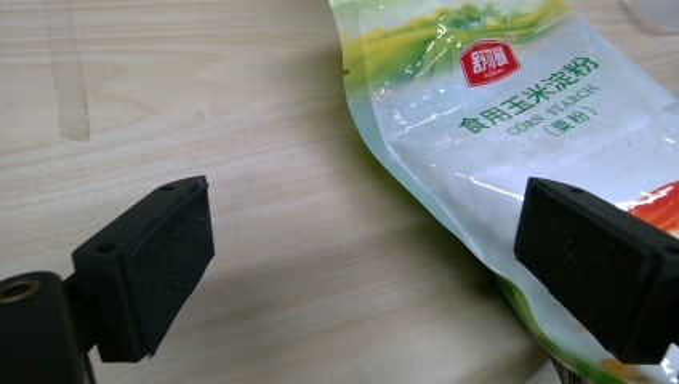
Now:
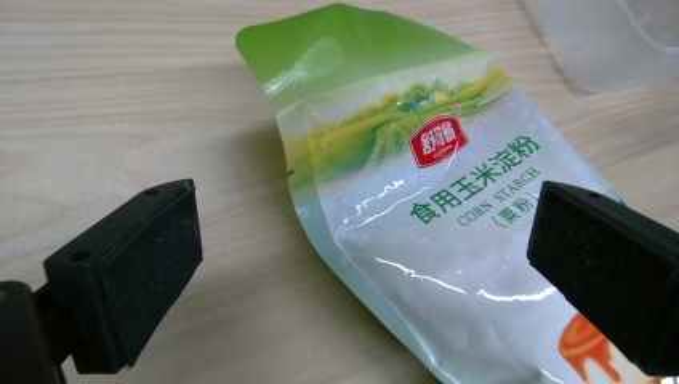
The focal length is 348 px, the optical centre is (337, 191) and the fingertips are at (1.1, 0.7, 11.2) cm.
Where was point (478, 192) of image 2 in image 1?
[529, 108]
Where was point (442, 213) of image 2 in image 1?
[492, 125]
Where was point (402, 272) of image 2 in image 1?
[450, 171]
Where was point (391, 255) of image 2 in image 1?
[441, 156]
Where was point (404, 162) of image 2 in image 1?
[454, 78]
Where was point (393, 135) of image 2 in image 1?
[443, 50]
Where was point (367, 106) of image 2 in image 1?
[419, 17]
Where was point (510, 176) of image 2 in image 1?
[564, 94]
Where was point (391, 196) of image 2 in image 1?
[441, 108]
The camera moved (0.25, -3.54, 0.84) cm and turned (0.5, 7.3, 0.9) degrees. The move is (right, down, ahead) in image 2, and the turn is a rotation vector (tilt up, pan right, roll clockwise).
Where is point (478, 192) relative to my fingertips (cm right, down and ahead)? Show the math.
Match in image 1: (529, 108)
Lens distortion: small
Without the rotation = (529, 108) rotated by (-0.5, -7.3, -0.9) degrees = (473, 113)
Shift in y = 113 - 192 = -79 px
Pixels from centre = 113 - 191 = -78 px
Depth = (focal length * move down - pixels from centre * move ahead) / shift = (348 * (-3.54) - (-78) * 0.84) / (-79) = (-1231.92 - (-65.52)) / (-79) = -1166.4 / (-79) = 14.8 cm
Right of the camera = (x - centre x) * depth / focal length = (478 - 337) * 14.8 / 348 = 6.0 cm
Down from the camera = (y - centre y) * depth / focal length = (192 - 191) * 14.8 / 348 = 0.0 cm
Offset = (right, down, depth) - fingertips = (6.0, 0.0, 14.8) - (1.1, 0.7, 11.2) = (4.9, -0.7, 3.6) cm
Would the fingertips close on that exact spot? no
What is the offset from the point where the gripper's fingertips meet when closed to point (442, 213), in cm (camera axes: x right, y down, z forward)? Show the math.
Match in image 1: (492, 125)
Lens distortion: small
Without the rotation = (492, 125) rotated by (-0.5, -7.3, -0.9) degrees = (440, 129)
Shift in y = 129 - 213 = -84 px
Pixels from centre = 129 - 191 = -62 px
Depth = (focal length * move down - pixels from centre * move ahead) / shift = (348 * (-3.54) - (-62) * 0.84) / (-84) = (-1231.92 - (-52.08)) / (-84) = -1179.84 / (-84) = 14.0 cm
Right of the camera = (x - centre x) * depth / focal length = (442 - 337) * 14.0 / 348 = 4.2 cm
Down from the camera = (y - centre y) * depth / focal length = (213 - 191) * 14.0 / 348 = 0.9 cm
Offset = (right, down, depth) - fingertips = (4.2, 0.9, 14.0) - (1.1, 0.7, 11.2) = (3.1, 0.2, 2.8) cm
Would the fingertips close on that exact spot? no
